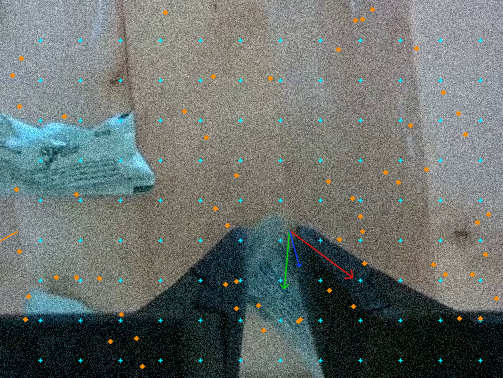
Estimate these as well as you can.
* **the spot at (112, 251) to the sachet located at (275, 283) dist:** 5.2 cm
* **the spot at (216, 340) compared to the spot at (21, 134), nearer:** the spot at (216, 340)
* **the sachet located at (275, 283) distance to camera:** 10.7 cm
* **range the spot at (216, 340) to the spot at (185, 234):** 6.1 cm
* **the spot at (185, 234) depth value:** 10.8 cm
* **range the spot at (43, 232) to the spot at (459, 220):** 13.1 cm
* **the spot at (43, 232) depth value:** 10.9 cm
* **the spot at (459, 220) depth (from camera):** 10.6 cm
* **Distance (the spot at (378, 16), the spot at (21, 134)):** 10.8 cm
